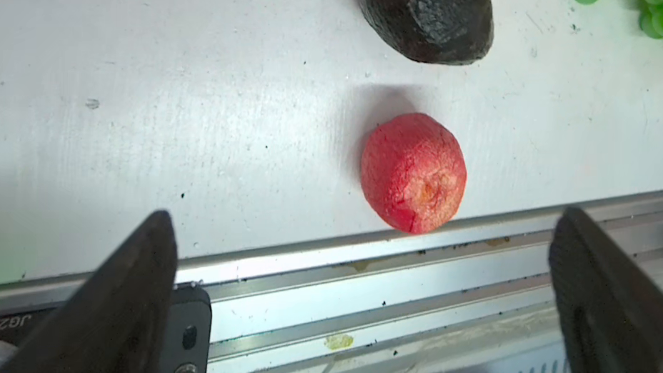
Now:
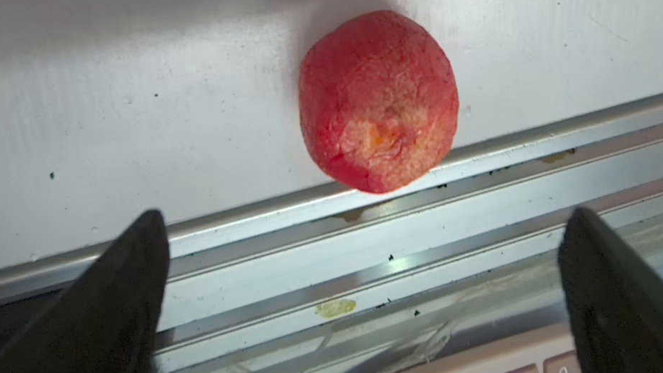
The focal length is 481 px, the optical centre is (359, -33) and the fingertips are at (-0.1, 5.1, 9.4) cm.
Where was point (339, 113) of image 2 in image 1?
[407, 172]
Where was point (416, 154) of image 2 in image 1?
[443, 208]
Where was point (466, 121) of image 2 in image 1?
[465, 196]
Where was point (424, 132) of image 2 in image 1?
[451, 193]
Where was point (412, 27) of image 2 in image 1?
[442, 126]
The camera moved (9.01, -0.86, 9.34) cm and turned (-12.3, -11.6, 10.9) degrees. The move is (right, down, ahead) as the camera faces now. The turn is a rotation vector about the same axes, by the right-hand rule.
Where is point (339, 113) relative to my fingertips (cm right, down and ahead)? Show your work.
Match in image 1: (407, 172)
Lens distortion: small
With the camera's turn undone = (407, 172) rotated by (12.3, 11.6, -10.9) degrees = (531, 44)
Parallax in x = 531 − 339 = 192 px
Pixels from centre = 531 − 359 = 172 px
Depth = (focal length × move right − pixels from centre × move ahead) ÷ parallax = (481 × 9.01 − 172 × 9.34) ÷ 192 = (4333.81 − 1606.48) ÷ 192 = 2727.33 ÷ 192 = 14.2 cm
Right of the camera ≈ -0.6 cm
Down from the camera ≈ 4.0 cm
From the fingertips = (right, down, depth) − fingertips = (-0.6, 4.0, 14.2) − (-0.1, 5.1, 9.4) = (-0.5, -1.1, 4.8) cm
Between the fingers? no
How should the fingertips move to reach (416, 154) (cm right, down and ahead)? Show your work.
Match in image 1: (443, 208)
Lens distortion: small
With the camera's turn undone = (443, 208) rotated by (12.3, 11.6, -10.9) degrees = (572, 72)
Parallax in x = 572 − 416 = 156 px
Pixels from centre = 572 − 359 = 213 px
Depth = (focal length × move right − pixels from centre × move ahead) ÷ parallax = (481 × 9.01 − 213 × 9.34) ÷ 156 = (4333.81 − 1989.42) ÷ 156 = 2344.39 ÷ 156 = 15.0 cm
Right of the camera ≈ 1.8 cm
Down from the camera ≈ 5.5 cm
From the fingertips = (right, down, depth) − fingertips = (1.8, 5.5, 15.0) − (-0.1, 5.1, 9.4) = (1.9, 0.4, 5.6) cm
Between the fingers? no
